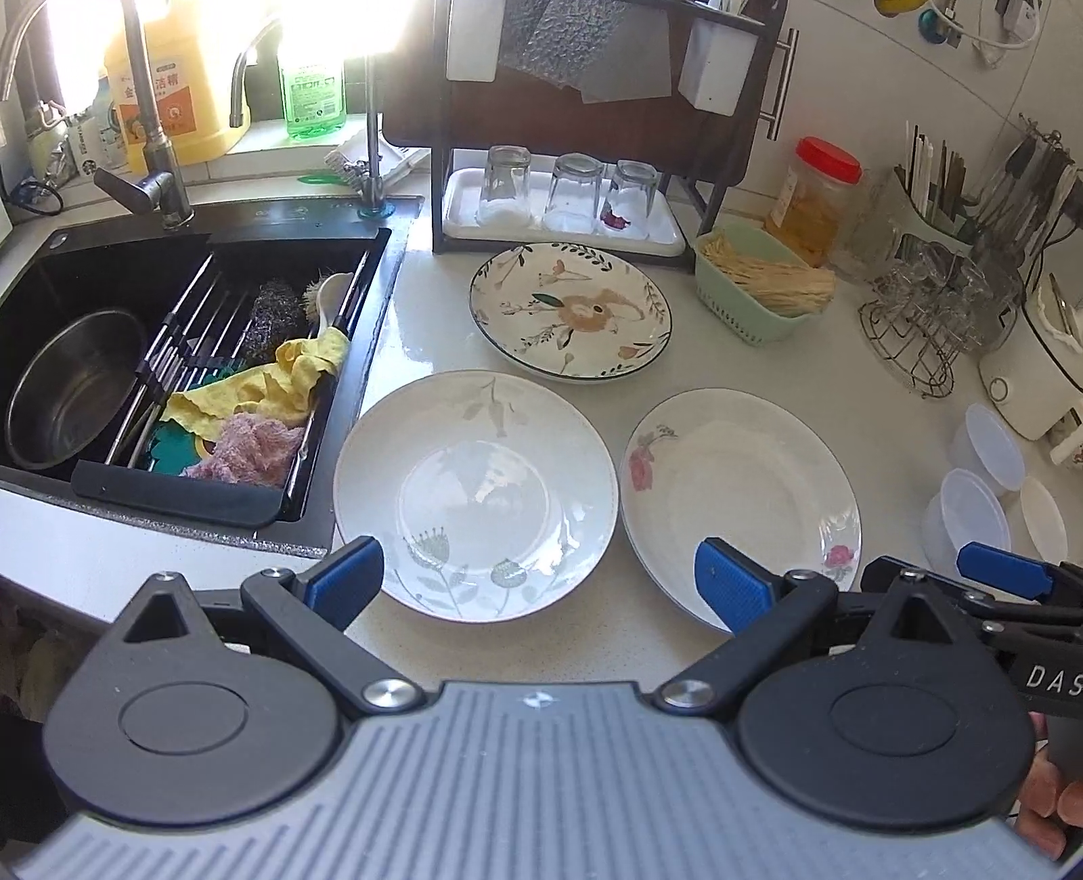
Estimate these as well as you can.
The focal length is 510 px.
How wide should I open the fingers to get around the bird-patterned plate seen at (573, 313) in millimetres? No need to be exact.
roughly 179 millimetres
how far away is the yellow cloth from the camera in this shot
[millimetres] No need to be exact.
roughly 419 millimetres
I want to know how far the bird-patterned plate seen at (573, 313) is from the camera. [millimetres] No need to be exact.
roughly 460 millimetres
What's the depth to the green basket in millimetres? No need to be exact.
roughly 443 millimetres
